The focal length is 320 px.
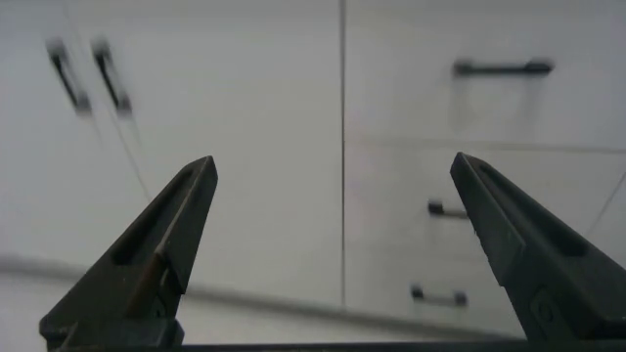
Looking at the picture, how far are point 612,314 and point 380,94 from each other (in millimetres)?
386

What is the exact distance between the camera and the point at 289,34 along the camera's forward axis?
1.297 ft

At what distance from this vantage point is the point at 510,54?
14.48 inches

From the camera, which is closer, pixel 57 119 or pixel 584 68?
pixel 584 68

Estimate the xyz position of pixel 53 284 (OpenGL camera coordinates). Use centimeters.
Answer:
(-76.8, -30.8, -93.8)

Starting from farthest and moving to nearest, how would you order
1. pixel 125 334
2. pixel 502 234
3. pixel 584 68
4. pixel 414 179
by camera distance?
pixel 414 179, pixel 584 68, pixel 502 234, pixel 125 334

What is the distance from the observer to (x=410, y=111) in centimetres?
42.8

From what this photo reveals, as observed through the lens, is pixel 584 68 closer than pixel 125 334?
No

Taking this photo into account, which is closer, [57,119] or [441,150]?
[441,150]

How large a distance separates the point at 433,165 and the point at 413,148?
0.043m

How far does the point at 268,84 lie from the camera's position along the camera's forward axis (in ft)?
1.435

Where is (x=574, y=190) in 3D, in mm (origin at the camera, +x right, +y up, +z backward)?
(380, -14, -455)

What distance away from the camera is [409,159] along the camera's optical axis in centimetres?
46.9

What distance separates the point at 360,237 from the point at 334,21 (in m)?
0.357

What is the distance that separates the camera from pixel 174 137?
1.691 ft

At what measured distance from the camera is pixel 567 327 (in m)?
0.070

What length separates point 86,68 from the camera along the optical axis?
469 millimetres

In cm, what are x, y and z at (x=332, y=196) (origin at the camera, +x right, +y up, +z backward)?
(3.4, -2.6, -53.2)

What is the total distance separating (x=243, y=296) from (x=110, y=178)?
1.257 ft

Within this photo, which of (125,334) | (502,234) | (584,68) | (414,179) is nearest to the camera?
(125,334)

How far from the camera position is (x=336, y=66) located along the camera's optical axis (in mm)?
409

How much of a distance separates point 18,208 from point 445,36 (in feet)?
2.959

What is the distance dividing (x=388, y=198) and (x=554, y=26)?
0.298 meters
